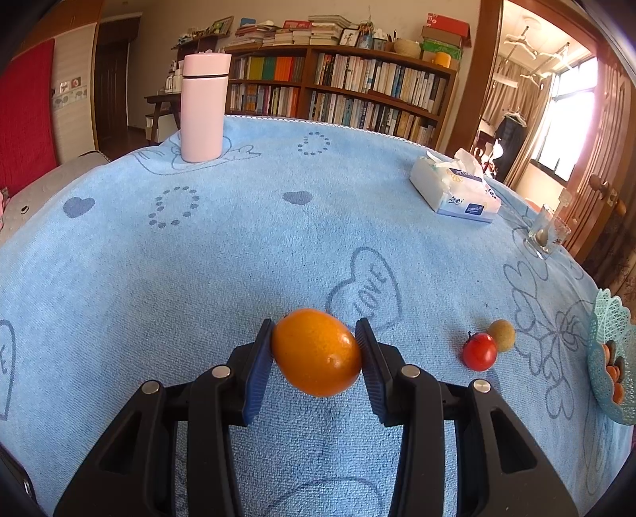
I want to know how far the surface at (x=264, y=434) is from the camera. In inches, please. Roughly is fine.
4
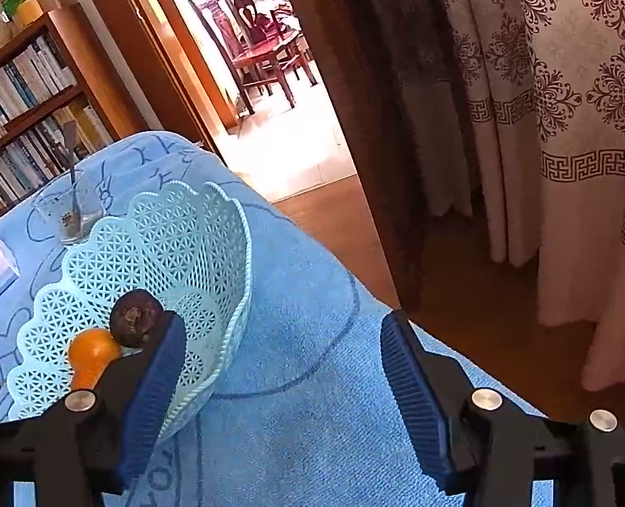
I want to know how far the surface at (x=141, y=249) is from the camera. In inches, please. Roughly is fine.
12
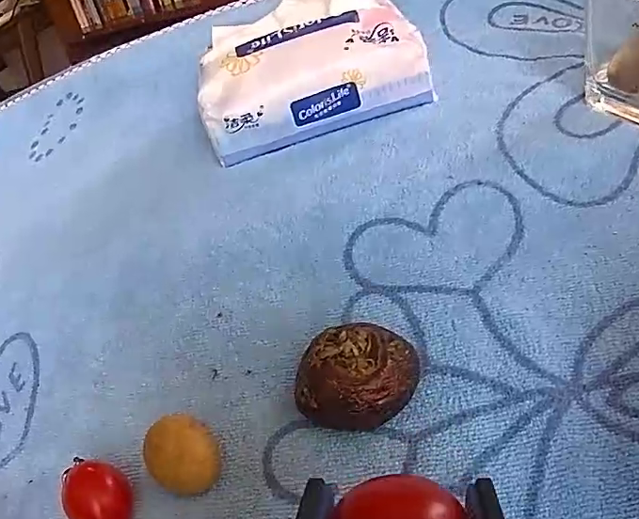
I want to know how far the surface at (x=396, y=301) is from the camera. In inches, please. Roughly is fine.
9
